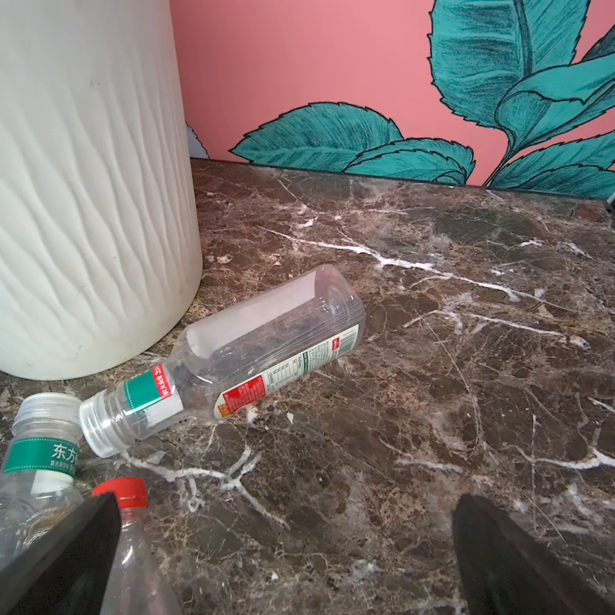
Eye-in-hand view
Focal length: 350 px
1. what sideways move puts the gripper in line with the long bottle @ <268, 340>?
7 millimetres to the left
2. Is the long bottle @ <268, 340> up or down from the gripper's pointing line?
down
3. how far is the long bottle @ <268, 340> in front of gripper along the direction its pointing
147 millimetres
